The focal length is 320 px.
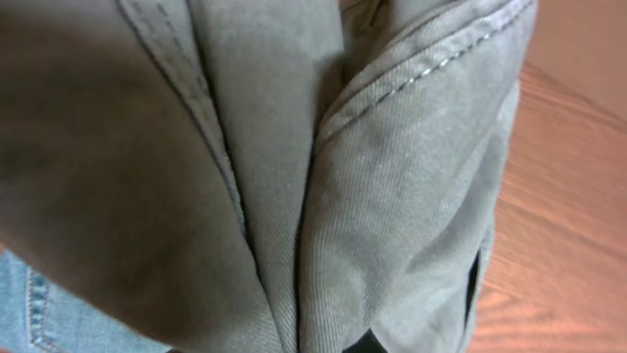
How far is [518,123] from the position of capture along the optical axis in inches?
13.58

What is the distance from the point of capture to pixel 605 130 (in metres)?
0.383

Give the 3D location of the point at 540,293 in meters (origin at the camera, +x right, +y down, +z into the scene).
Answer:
(0.231, 0.119, 0.322)

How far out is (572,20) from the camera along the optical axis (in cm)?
28.4

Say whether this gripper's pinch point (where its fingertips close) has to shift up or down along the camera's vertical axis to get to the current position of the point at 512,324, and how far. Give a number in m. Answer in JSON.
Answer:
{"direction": "down", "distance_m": 0.110}

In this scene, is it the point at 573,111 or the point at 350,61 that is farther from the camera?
the point at 573,111

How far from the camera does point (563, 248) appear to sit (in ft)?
1.112

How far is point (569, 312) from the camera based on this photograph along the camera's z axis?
0.330 meters

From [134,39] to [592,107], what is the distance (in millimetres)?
483

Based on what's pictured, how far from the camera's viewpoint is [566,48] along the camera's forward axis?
1.039 ft

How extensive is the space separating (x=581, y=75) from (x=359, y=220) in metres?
0.383

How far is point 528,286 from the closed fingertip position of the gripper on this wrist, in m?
0.322

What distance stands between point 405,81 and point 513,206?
284 millimetres

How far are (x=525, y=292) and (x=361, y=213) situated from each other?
11.93 inches

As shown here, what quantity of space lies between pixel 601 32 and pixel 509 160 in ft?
0.439

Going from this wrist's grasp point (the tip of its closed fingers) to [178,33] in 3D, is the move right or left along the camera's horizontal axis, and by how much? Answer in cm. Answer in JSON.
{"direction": "left", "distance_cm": 5.7}

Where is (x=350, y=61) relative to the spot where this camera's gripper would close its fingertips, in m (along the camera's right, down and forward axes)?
(0.018, -0.088, 0.053)

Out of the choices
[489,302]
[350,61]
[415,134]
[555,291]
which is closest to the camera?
[415,134]

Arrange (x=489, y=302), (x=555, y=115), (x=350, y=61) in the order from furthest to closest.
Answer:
(x=555, y=115)
(x=489, y=302)
(x=350, y=61)

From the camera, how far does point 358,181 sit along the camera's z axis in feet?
0.361

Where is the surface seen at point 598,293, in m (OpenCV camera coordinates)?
(0.310, 0.127, 0.345)

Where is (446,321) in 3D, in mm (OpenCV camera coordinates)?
(79, 86, 190)

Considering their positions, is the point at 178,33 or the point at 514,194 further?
the point at 514,194

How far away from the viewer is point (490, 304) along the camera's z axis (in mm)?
303

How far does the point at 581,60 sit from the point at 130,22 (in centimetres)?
40.4

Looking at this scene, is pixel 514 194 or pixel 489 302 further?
pixel 514 194

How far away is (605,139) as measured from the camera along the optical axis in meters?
0.381
